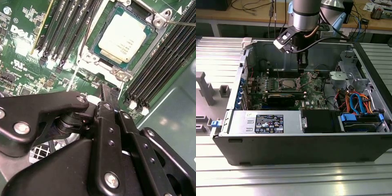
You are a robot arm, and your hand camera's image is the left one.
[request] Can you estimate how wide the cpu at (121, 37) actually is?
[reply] around 4.2 centimeters
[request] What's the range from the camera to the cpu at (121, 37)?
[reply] around 19.0 centimeters
